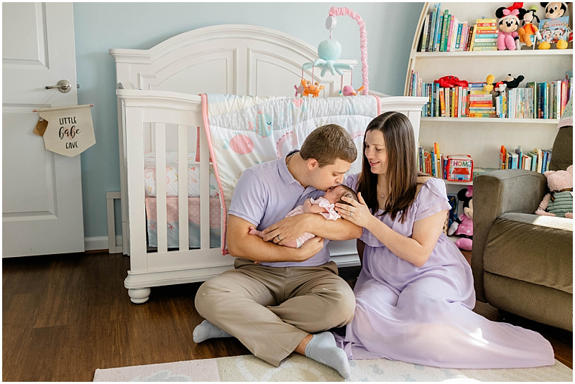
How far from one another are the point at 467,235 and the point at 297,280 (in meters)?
1.62

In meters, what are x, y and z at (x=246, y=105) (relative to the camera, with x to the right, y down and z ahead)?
(-0.16, -0.34, 1.83)

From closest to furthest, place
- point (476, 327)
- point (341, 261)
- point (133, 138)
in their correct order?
point (476, 327), point (133, 138), point (341, 261)

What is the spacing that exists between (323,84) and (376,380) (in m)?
1.91

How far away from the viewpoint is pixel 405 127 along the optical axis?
61.9 inches

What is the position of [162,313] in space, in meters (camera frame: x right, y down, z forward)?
(-0.47, 0.46, 1.77)

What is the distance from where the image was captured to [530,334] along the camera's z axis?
1.50 m

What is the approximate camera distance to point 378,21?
2.88m

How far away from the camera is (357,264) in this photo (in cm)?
214

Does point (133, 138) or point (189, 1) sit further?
point (189, 1)

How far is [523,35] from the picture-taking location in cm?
272

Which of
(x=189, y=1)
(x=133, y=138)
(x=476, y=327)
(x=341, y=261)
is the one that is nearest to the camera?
(x=476, y=327)

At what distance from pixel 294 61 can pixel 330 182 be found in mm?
1359

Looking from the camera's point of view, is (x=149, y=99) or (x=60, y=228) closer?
(x=149, y=99)

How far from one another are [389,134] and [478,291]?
73 centimetres

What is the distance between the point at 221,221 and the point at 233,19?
50.0 inches

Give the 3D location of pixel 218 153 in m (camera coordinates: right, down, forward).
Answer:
(-0.27, -0.15, 1.81)

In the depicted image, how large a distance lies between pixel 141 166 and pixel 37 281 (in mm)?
808

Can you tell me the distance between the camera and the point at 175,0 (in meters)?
2.45

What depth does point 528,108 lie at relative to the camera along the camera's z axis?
9.11 feet

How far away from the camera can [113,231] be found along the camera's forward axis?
8.21ft

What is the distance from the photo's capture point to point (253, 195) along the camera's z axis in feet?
5.20
